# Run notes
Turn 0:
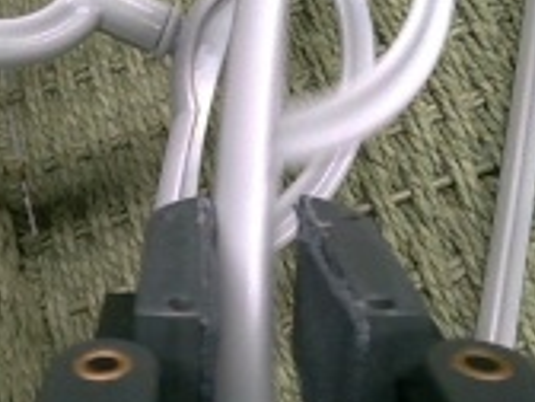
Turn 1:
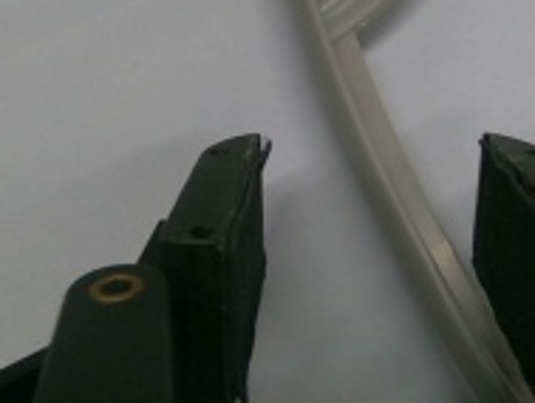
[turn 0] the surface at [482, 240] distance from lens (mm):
203
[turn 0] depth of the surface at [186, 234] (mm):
98
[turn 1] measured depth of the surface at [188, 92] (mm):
124
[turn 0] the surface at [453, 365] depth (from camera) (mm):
75
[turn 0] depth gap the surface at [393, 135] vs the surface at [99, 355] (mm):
143
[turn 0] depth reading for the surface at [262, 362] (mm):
90
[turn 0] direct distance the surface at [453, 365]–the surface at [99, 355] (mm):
37
